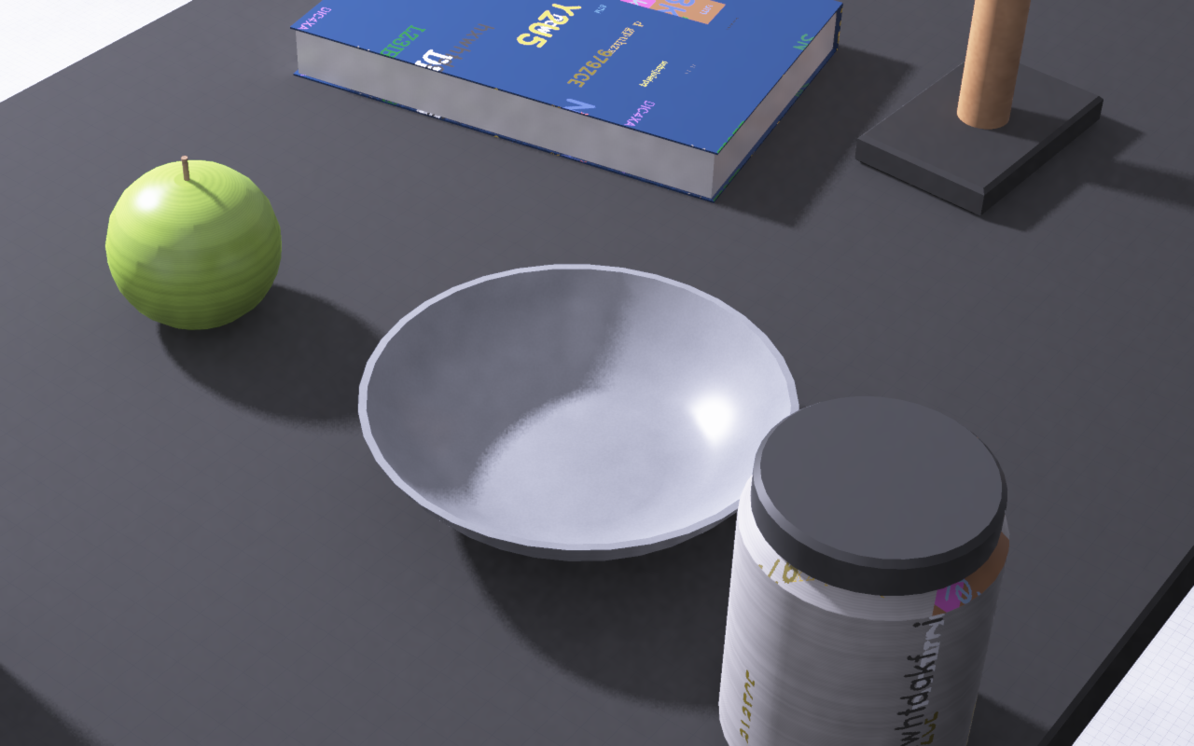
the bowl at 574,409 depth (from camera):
81.8 cm.
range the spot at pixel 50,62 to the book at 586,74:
143.1 cm.
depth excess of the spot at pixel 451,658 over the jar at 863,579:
11.5 cm.
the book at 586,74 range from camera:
96.6 cm.
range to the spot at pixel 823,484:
62.6 cm.
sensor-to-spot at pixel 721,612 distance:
74.2 cm.
